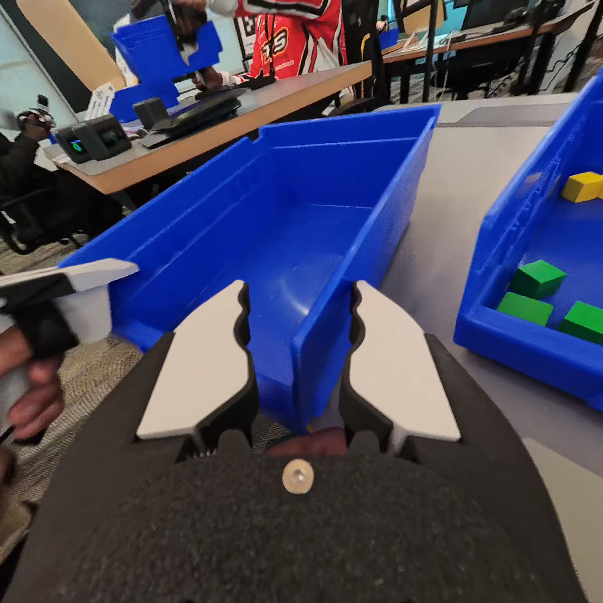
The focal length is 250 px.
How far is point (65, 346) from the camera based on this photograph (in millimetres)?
172

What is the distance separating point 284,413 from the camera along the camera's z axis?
12.7cm

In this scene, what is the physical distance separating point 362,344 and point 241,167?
0.295 meters

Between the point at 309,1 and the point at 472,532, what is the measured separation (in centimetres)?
142.2

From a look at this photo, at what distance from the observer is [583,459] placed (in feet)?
0.420

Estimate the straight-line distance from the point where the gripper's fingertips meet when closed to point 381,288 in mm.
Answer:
122

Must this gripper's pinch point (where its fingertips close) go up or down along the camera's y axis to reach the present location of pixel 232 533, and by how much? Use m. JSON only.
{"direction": "down", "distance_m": 0.048}

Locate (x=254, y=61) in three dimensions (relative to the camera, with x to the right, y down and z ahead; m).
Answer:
(-0.227, -1.166, 1.230)

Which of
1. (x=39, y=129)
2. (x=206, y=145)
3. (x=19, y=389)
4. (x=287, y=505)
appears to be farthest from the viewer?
(x=39, y=129)

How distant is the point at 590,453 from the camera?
5.10 inches

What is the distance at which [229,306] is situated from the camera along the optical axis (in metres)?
0.103

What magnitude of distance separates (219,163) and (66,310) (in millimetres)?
203

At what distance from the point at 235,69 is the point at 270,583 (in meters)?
4.759

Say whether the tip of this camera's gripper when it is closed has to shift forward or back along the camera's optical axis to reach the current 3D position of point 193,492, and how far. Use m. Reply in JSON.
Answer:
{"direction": "back", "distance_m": 0.097}

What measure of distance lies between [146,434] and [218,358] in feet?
0.086

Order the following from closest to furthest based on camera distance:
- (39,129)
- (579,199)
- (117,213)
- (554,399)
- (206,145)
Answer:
(554,399), (579,199), (206,145), (39,129), (117,213)

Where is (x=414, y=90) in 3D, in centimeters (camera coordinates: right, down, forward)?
(159.3, -298.0, 358.0)

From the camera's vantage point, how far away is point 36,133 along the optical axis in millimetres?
1218

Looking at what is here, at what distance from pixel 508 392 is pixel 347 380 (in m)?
0.146

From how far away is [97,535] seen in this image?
4.2cm

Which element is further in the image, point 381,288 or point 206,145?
point 206,145

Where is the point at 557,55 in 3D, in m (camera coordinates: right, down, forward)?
(1.749, -1.680, 1.730)

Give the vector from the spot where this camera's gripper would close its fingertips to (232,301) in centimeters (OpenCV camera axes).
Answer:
(-2.8, 0.9, -3.7)

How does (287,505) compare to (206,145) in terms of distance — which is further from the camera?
(206,145)

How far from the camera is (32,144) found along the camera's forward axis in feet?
4.104

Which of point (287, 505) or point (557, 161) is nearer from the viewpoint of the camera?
point (287, 505)

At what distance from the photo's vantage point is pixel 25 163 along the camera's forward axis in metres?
1.273
